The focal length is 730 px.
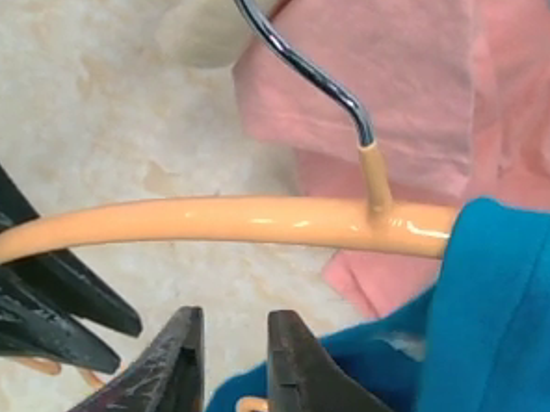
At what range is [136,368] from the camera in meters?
0.106

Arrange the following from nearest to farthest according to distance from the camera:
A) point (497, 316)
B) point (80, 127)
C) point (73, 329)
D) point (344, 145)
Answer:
point (497, 316) → point (73, 329) → point (344, 145) → point (80, 127)

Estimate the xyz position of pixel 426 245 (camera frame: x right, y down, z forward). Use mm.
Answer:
(30, 8, 147)

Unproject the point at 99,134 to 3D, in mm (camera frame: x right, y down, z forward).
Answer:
(-158, -64, 652)

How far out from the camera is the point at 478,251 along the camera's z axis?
14.0 cm

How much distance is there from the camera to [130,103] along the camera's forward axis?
0.670m

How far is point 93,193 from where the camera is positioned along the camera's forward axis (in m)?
0.630

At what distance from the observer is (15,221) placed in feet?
0.764

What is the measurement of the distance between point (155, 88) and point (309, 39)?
11.55 inches

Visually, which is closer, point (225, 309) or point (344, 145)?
point (344, 145)

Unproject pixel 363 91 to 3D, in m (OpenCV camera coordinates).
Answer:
(0.051, -0.066, 0.424)

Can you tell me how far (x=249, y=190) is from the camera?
661 millimetres

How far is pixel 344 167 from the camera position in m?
0.646

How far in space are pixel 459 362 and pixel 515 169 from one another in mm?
597

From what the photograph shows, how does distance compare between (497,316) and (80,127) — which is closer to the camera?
(497,316)

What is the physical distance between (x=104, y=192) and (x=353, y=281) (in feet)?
0.757

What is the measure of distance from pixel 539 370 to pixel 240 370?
476mm

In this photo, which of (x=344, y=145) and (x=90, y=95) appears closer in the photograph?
(x=344, y=145)

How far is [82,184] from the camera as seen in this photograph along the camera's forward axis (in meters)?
0.632

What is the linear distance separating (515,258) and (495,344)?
0.058 feet

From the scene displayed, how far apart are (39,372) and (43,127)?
218mm

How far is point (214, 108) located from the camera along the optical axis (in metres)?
0.685

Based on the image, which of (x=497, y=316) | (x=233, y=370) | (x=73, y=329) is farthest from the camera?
(x=233, y=370)
